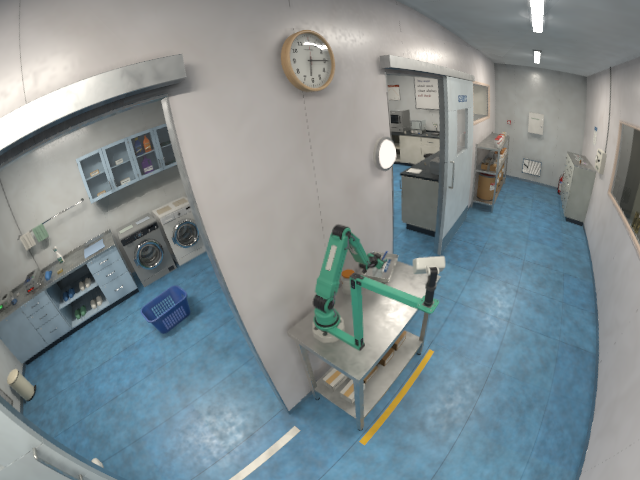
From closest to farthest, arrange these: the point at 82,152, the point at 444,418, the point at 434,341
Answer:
the point at 444,418, the point at 434,341, the point at 82,152

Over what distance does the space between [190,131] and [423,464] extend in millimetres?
2204

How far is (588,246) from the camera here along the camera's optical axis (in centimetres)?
262.7

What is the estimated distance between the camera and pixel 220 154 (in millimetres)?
911

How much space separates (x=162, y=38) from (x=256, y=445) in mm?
2331

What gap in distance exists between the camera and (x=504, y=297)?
2.38 m

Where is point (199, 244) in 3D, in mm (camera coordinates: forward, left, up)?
(3937, 1879, -70)

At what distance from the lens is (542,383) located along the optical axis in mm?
1461

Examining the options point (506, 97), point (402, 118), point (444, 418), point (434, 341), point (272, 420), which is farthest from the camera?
point (402, 118)

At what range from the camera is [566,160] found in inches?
144.65

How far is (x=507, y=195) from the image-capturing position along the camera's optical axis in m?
4.46

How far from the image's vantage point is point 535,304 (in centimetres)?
217.6

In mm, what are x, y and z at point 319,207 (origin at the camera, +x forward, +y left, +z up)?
(1386, 3, 167)

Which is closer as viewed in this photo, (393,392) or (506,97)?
(393,392)

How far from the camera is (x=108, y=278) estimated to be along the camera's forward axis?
2.85 meters

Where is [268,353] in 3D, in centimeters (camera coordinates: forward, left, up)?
(139.3, 28.6, -63.0)

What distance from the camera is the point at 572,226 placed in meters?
3.20

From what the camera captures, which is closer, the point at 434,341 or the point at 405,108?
the point at 434,341

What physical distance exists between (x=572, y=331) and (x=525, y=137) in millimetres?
4776

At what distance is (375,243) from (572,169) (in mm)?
4172

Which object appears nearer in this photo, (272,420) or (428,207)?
(272,420)

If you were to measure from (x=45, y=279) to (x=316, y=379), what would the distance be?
3754 millimetres

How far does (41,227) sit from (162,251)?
1950 millimetres
